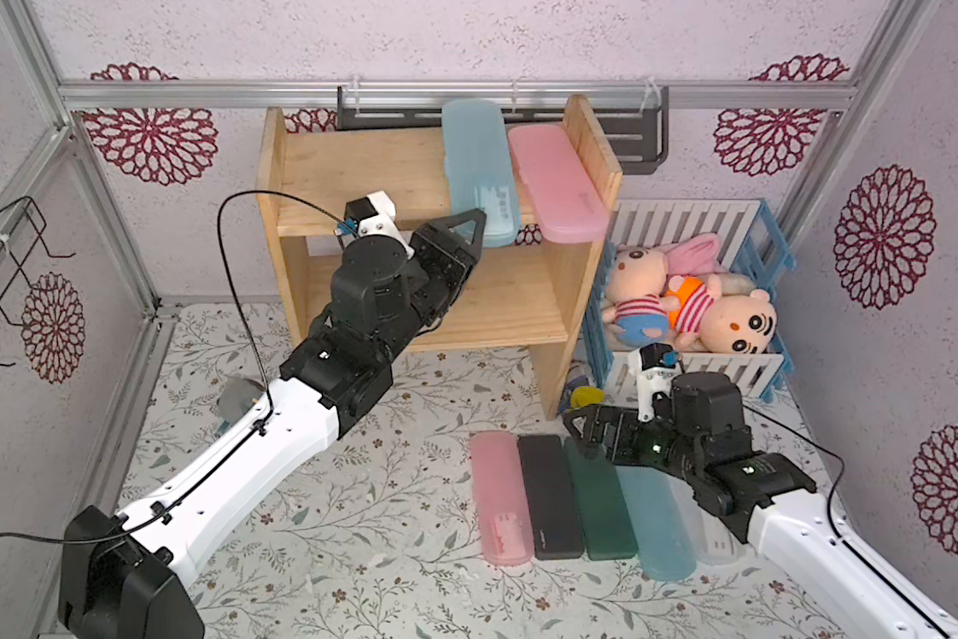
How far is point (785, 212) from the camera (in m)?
1.124
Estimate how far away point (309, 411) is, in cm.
52.8
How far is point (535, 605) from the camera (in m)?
0.870
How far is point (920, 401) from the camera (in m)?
0.860
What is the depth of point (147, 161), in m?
1.051
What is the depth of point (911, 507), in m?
0.881
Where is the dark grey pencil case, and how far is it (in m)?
(556, 507), 0.943 m
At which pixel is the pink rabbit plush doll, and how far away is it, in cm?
(638, 313), 105.9 cm
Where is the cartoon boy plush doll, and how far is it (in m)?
(700, 315), 1.055 m
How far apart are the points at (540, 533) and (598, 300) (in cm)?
42.3
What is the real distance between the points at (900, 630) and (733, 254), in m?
0.868
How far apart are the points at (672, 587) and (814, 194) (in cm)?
69.8
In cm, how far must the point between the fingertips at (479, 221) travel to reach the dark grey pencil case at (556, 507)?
46.2
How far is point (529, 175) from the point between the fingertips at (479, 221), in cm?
10.5
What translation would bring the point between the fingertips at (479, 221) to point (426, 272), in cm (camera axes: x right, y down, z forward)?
-5.9, 6.7, -7.7
